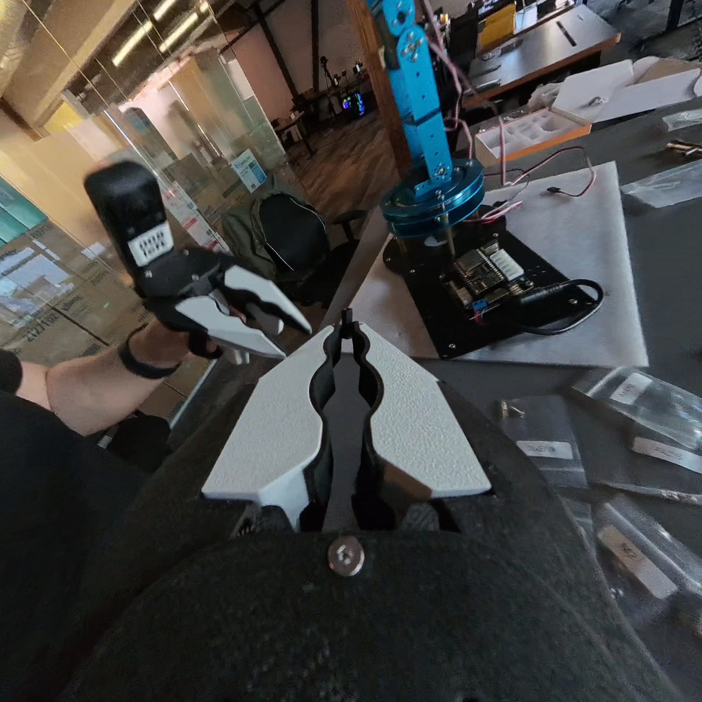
Compared with the spot at pixel (445, 436), the spot at pixel (83, 139) is farther from the lens by 1820 mm.
The distance from the spot at pixel (490, 293) to the spot at pixel (83, 139) is 2792 mm.
Depth-wise, of the spot at pixel (490, 293) and the spot at pixel (194, 199), the nearer is the spot at pixel (490, 293).
Between the spot at pixel (695, 282) and the spot at pixel (644, 78), the nearer to the camera turns out to be the spot at pixel (695, 282).
The camera is separated from the spot at pixel (193, 274) by 267 mm.
In the real scene, the spot at pixel (193, 274) and the spot at pixel (695, 282) are separated by 409 mm, point to point.
Measured in 3D, the distance from the spot at pixel (644, 78) to the spot at pixel (194, 199) is 2851 mm.
